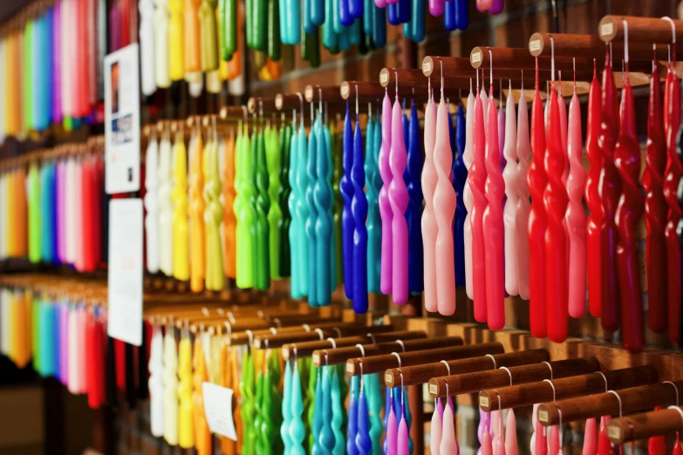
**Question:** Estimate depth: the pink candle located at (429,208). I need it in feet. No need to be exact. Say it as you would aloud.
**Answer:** four feet

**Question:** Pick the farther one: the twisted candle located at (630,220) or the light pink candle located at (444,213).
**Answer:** the light pink candle

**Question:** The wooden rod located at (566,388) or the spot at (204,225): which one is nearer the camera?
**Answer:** the wooden rod located at (566,388)

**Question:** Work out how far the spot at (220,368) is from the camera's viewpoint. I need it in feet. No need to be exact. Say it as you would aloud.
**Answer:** five feet

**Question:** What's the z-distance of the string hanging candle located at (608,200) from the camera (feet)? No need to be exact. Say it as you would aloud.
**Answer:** three feet

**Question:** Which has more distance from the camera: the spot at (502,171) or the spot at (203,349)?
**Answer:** the spot at (203,349)

